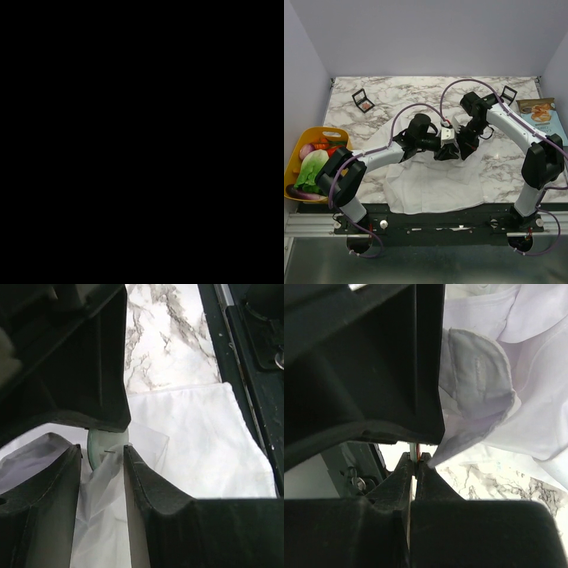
The arm bases located at x=283, y=311 lies ahead of the gripper tips, along the gripper axis, by 23.5 centimetres.
Taken left-right from the claw, the arm bases located at x=283, y=311 is located 22.1 centimetres to the right.
